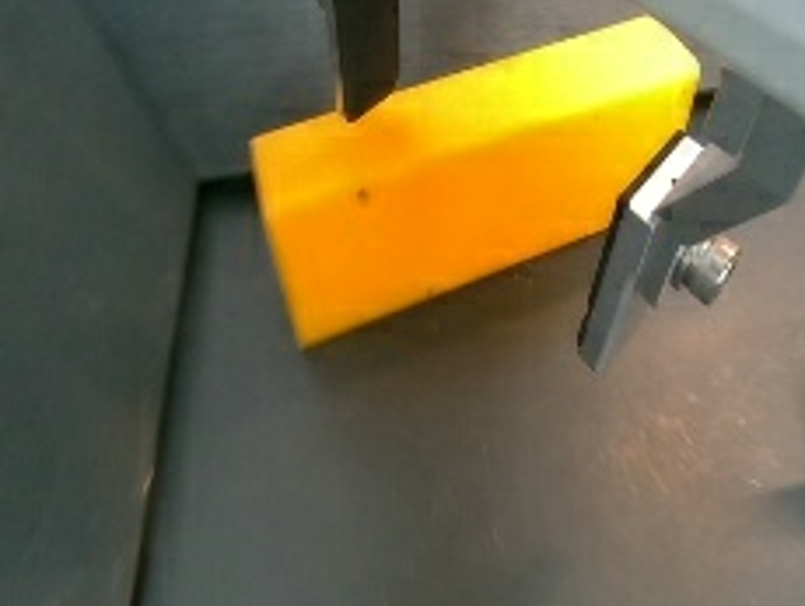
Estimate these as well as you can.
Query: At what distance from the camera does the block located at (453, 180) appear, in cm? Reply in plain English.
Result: The block located at (453, 180) has a depth from the camera of 17.6 cm.
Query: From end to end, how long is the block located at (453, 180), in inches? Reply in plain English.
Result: A ruler laid along the block located at (453, 180) would read about 5.9 in.
